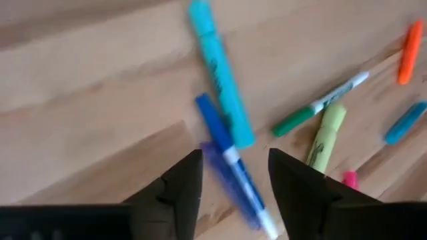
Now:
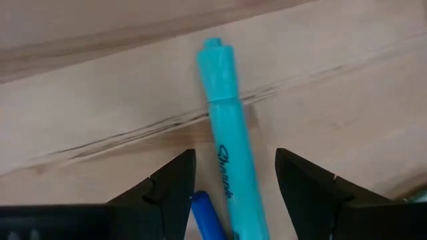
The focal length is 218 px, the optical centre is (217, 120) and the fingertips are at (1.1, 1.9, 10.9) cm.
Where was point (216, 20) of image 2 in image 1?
out of view
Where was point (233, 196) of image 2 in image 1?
[223, 90]
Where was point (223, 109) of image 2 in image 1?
[209, 39]
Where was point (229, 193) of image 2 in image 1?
[220, 89]
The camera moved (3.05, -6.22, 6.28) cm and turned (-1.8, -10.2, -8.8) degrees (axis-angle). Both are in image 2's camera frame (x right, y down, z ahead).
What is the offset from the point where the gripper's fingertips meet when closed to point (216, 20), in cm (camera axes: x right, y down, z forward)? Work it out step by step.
Same point in image 1: out of view, so can't triangulate
Depth by eye ≈ 11.7 cm
Right of the camera = (x − centre x) × depth / focal length = (216 − 217) × 11.7 / 218 = -0.1 cm
Down from the camera = (y − centre y) × depth / focal length = (20 − 120) × 11.7 / 218 = -5.4 cm
From the fingertips = (right, down, depth) − fingertips = (-0.1, -5.4, 11.7) − (1.1, 1.9, 10.9) = (-1.2, -7.3, 0.8) cm
Between the fingers? no
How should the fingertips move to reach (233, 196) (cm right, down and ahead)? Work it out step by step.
Same point in image 1: (223, 90)
Lens distortion: small
Corrected for the turn = (223, 90) rotated by (1.8, 10.2, 8.8) degrees = (268, 87)
Shift in y = 87 − 196 = -109 px
Pixels from centre = 87 − 120 = -33 px
Depth = (focal length × move down − pixels from centre × move ahead) / shift = (218 × (-6.22) − (-33) × 6.28) / (-109) = (-1355.96 − (-207.24)) / (-109) = -1148.72 / (-109) = 10.5 cm
Right of the camera = (x − centre x) × depth / focal length = (233 − 217) × 10.5 / 218 = 0.8 cm
Down from the camera = (y − centre y) × depth / focal length = (196 − 120) × 10.5 / 218 = 3.7 cm
From the fingertips = (right, down, depth) − fingertips = (0.8, 3.7, 10.5) − (1.1, 1.9, 10.9) = (-0.3, 1.8, -0.4) cm
Between the fingers? maybe
